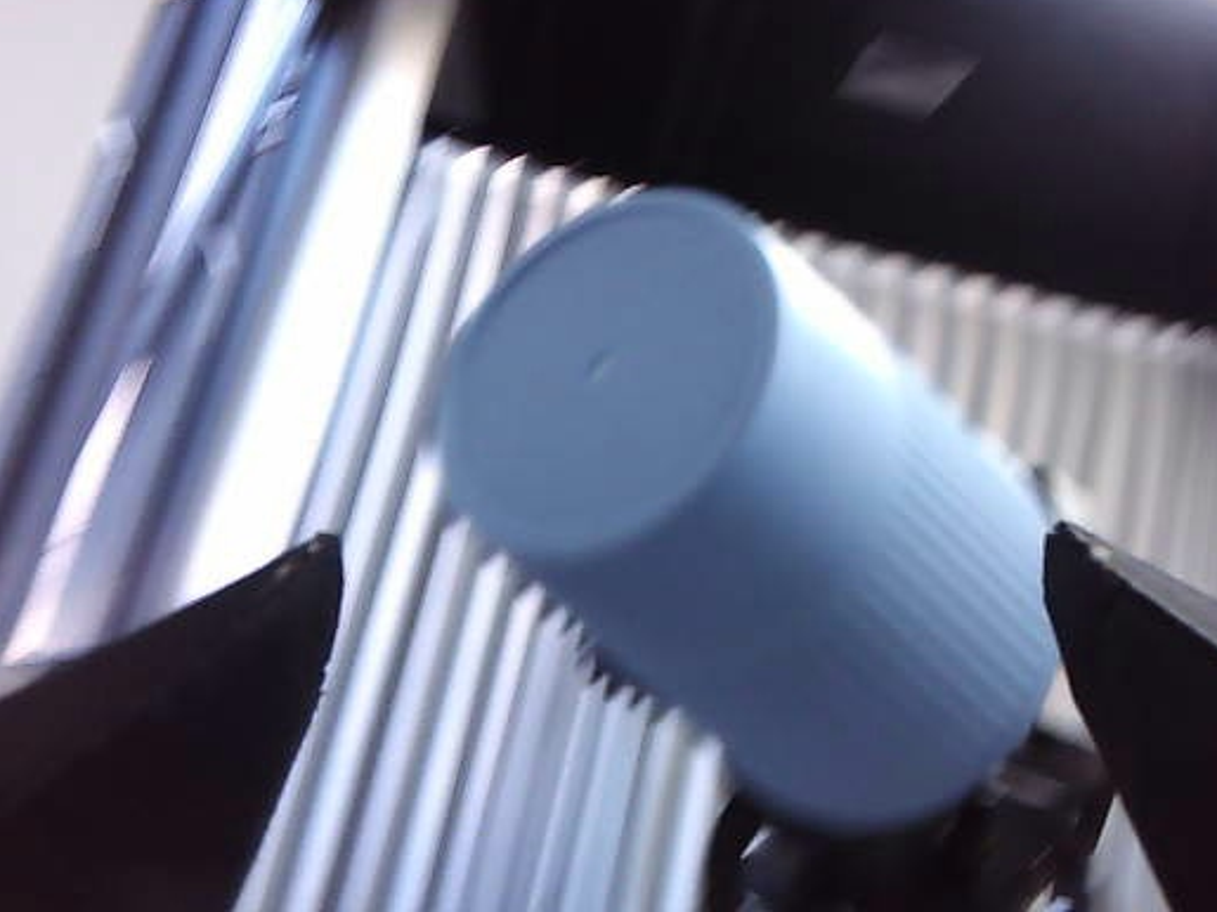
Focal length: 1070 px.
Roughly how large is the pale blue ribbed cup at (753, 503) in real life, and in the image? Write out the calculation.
True size ≈ 12.2 cm
Edge pixels: (514, 269), (1007, 752)
Size in the image = √((1007 − 514)² + (752 − 269)²) = 690 px
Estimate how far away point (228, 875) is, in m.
0.104
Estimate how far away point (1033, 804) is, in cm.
23.6
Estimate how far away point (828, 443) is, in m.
0.169
